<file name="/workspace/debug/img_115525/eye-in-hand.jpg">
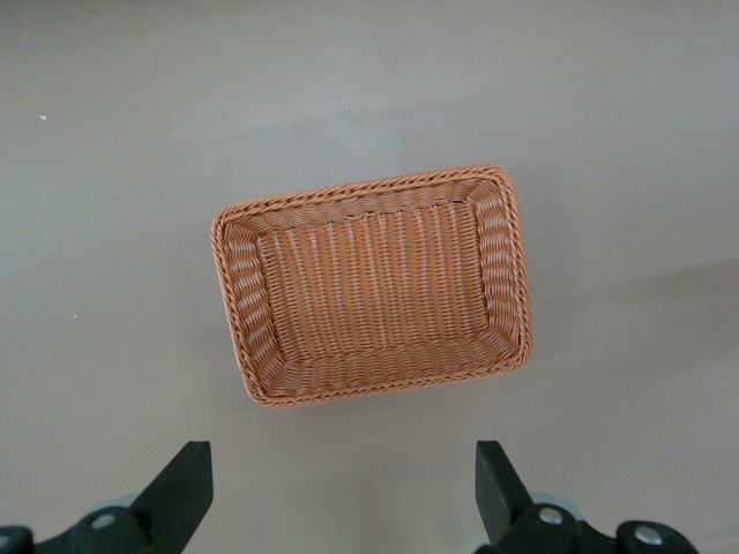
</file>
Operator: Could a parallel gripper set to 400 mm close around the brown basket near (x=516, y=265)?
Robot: Yes.
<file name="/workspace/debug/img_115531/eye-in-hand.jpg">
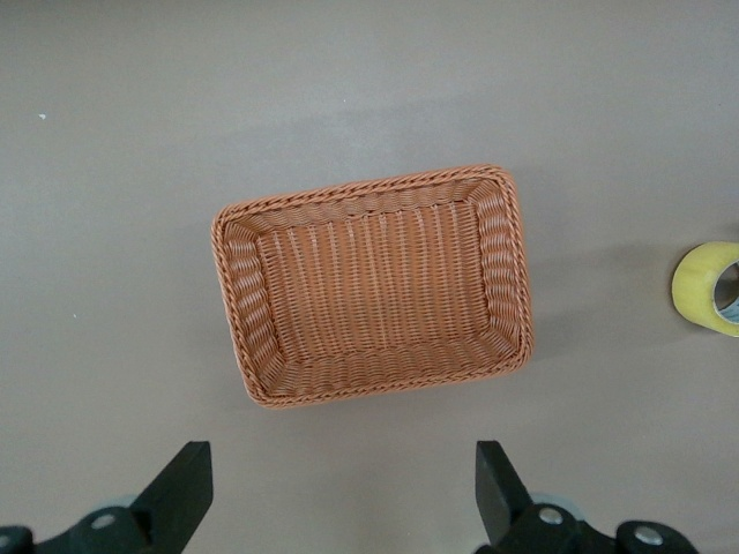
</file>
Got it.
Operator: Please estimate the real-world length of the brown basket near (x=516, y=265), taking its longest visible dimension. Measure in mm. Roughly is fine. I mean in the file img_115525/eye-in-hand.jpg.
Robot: About 342 mm.
